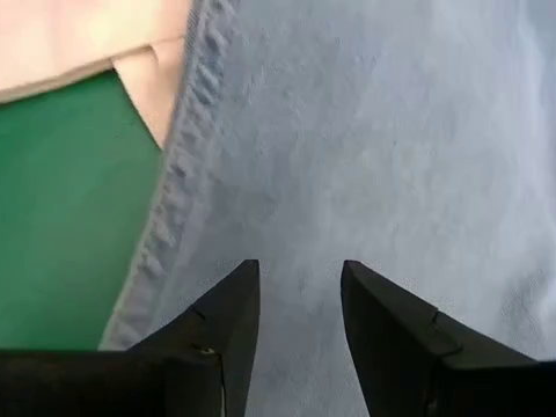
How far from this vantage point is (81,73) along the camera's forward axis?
0.117 meters

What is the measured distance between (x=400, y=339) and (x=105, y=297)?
3.51 inches

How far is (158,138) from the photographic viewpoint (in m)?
0.127

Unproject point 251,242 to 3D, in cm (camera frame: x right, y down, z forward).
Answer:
(-1.0, 1.3, 13.9)

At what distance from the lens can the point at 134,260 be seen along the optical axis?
11.9cm

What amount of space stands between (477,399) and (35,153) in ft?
0.418

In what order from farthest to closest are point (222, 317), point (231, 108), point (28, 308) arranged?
point (231, 108), point (28, 308), point (222, 317)

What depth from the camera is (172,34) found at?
131 millimetres

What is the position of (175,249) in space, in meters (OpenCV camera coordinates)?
(-0.035, 0.014, 0.126)

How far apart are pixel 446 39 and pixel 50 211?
7.07 inches

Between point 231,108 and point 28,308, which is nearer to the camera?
point 28,308

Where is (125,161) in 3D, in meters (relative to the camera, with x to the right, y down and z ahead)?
(-0.051, -0.016, 0.122)

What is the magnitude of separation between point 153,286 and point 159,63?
0.252 ft

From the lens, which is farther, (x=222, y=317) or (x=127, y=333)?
(x=127, y=333)

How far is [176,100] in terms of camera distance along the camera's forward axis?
0.430 ft

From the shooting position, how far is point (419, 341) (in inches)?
2.49

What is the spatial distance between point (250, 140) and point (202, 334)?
0.302 feet

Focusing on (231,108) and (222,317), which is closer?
(222,317)

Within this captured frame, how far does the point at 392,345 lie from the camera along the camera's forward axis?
72 millimetres

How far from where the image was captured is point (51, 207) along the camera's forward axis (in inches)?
4.43

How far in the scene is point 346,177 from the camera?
154mm

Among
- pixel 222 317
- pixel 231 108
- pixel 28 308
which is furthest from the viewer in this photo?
pixel 231 108
